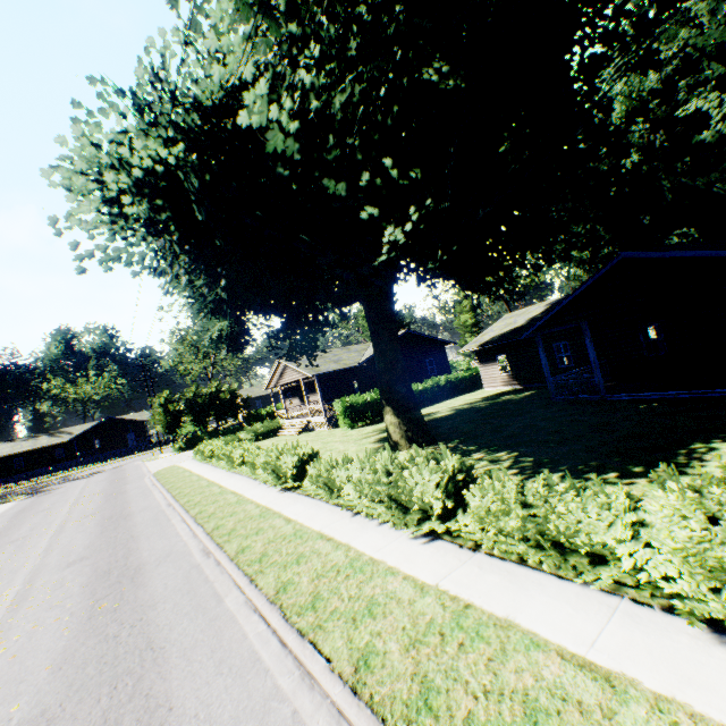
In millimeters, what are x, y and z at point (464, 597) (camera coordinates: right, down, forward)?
(1478, 3411, 5285)

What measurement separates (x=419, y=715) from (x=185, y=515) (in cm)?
1210

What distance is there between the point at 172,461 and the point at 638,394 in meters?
34.2

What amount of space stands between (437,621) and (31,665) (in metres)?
7.18

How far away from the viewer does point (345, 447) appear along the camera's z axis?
19.6 m

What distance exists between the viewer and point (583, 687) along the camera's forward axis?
140 inches

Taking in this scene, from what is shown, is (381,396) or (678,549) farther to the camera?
(381,396)

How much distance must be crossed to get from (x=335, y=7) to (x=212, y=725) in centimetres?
1084

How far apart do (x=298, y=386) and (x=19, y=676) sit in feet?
121

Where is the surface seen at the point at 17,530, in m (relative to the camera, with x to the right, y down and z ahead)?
(-17.62, 8.53, 18.52)

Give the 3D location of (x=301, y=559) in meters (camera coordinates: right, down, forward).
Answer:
(-1.30, 4.15, 7.65)

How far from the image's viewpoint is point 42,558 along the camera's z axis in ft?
41.1

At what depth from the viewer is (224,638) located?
5852 mm

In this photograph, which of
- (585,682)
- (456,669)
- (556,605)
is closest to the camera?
(585,682)

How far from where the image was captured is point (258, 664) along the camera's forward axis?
5.09m

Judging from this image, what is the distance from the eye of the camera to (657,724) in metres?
3.10

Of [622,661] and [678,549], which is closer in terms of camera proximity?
[622,661]

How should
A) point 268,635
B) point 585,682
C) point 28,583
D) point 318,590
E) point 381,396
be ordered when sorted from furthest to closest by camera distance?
point 381,396 > point 28,583 > point 318,590 > point 268,635 > point 585,682

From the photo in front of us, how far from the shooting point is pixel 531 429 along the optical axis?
14117 millimetres

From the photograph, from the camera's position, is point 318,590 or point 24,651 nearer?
point 318,590

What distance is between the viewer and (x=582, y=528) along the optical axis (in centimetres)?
511

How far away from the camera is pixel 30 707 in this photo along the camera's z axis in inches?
209

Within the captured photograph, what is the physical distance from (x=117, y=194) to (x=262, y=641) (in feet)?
39.7
